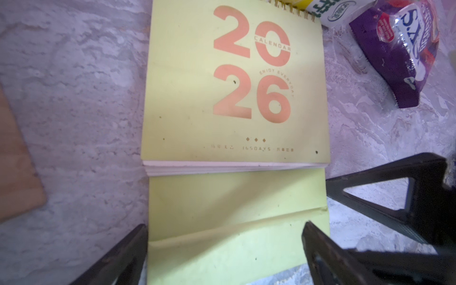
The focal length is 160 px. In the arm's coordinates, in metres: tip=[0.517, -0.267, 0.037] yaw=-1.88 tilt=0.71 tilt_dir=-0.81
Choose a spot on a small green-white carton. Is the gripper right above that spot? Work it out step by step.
Small green-white carton: at (332, 11)
Where the gripper would land: (218, 222)
Gap right in the picture ≈ 0.114 m
Gap up in the picture ≈ 0.177 m
Picture right, in the arm's axes = (cos(yaw), sin(yaw)) = (cos(-1.88), sin(-1.88)) = (-0.304, -0.953)
Picture up, in the arm's axes = (-sin(yaw), cos(yaw)) = (0.953, -0.304)
Move = gap right × picture right + gap up × picture up = 0.114 × (-0.304, -0.953) + 0.177 × (0.953, -0.304) = (0.134, -0.162) m
Target = tip + move = (0.517, -0.267) + (0.134, -0.162) = (0.651, -0.429) m
Distance to move = √(0.134² + (-0.162)²) = 0.210 m
Lined up (within 0.02 m)? 0.210 ≥ 0.02, so no
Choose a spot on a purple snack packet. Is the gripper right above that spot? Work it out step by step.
Purple snack packet: at (399, 49)
Where the gripper would land: (218, 222)
Gap right in the picture ≈ 0.211 m
Gap up in the picture ≈ 0.158 m
Picture right, in the arm's axes = (cos(yaw), sin(yaw)) = (cos(-1.88), sin(-1.88)) = (-0.304, -0.953)
Picture up, in the arm's axes = (-sin(yaw), cos(yaw)) = (0.953, -0.304)
Move = gap right × picture right + gap up × picture up = 0.211 × (-0.304, -0.953) + 0.158 × (0.953, -0.304) = (0.086, -0.249) m
Target = tip + move = (0.517, -0.267) + (0.086, -0.249) = (0.603, -0.516) m
Distance to move = √(0.086² + (-0.249)²) = 0.263 m
Lined up (within 0.02 m)? 0.263 ≥ 0.02, so no
